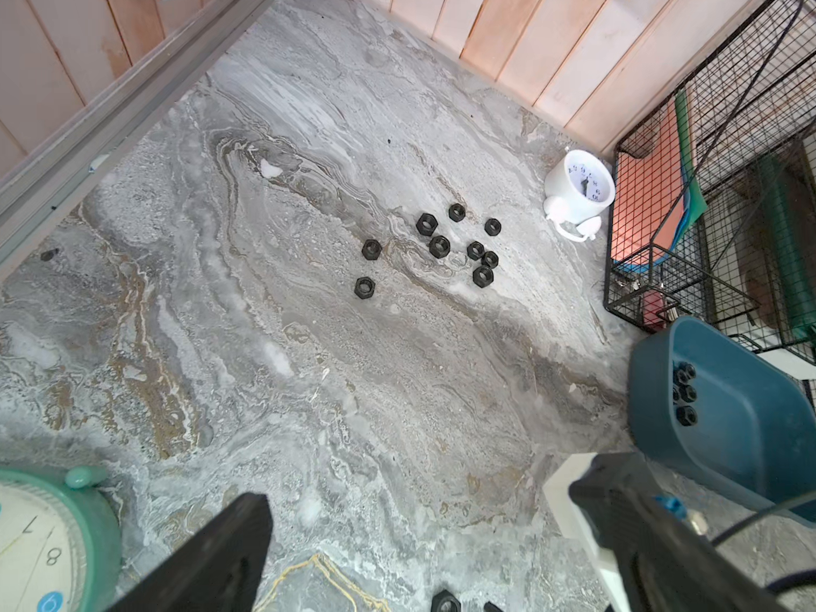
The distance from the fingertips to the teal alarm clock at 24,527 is 25.2 centimetres.
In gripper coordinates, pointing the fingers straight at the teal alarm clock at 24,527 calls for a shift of 22.3 centimetres to the left and 10.3 centimetres down.
